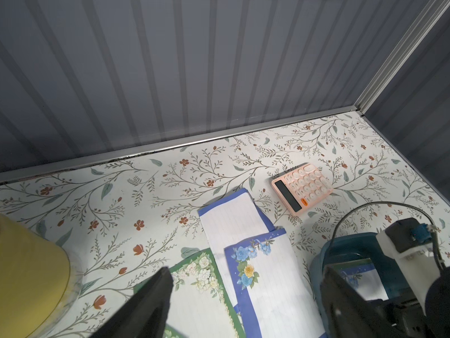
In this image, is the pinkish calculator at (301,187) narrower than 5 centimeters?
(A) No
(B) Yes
A
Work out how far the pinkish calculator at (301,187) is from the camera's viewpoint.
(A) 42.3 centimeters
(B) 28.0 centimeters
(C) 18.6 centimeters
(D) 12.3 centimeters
A
